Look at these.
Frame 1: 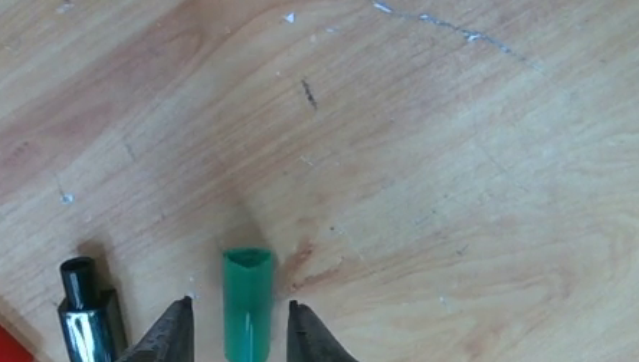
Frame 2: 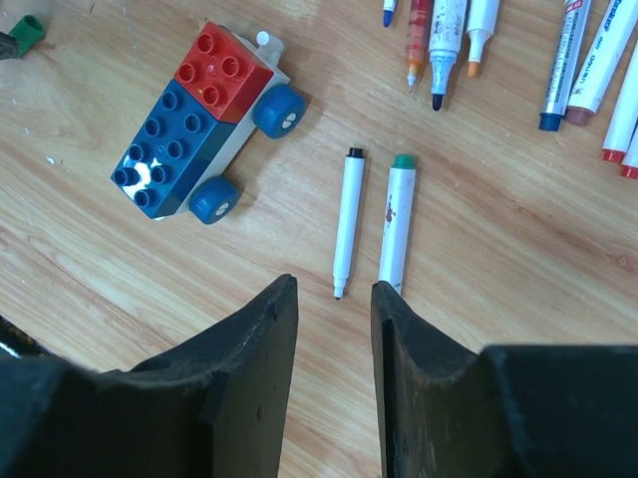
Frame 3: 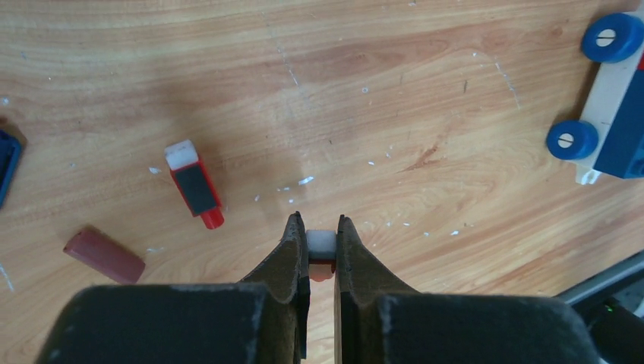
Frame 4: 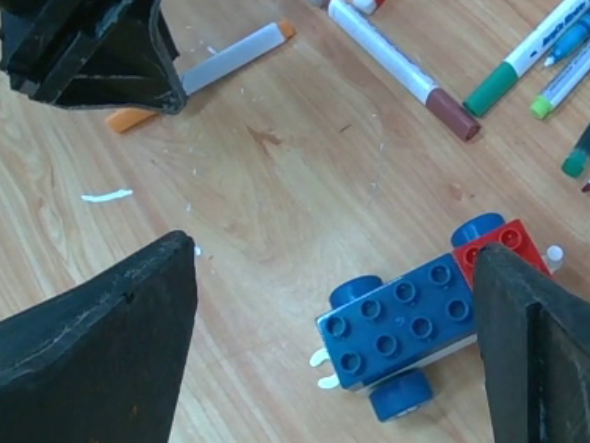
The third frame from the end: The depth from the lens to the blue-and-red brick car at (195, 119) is 8.1 in.
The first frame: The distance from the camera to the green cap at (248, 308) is 5.9 in.
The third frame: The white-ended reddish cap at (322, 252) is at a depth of 4.3 in.
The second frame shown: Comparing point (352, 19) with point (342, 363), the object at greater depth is point (342, 363).
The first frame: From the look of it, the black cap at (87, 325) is 5.8 in from the camera.
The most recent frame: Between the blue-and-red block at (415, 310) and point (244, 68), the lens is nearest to the blue-and-red block at (415, 310).
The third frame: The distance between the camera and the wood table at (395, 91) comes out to 6.7 in.
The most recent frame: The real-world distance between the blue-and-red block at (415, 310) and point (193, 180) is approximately 6.5 in.
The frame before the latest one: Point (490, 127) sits 8.1 in from the camera.
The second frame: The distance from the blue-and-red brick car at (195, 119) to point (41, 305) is 8.7 in.
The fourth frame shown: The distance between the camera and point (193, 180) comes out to 15.2 in.
